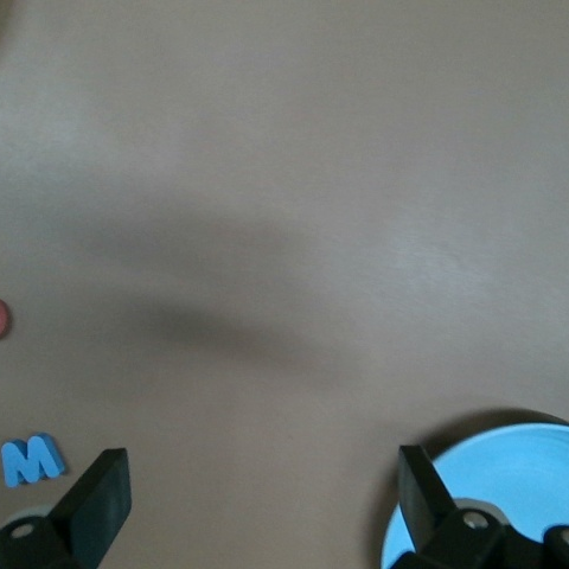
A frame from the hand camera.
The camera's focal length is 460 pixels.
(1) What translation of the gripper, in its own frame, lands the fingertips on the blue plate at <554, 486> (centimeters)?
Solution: Right by 19.3 centimetres / down by 9.7 centimetres / forward by 14.1 centimetres.
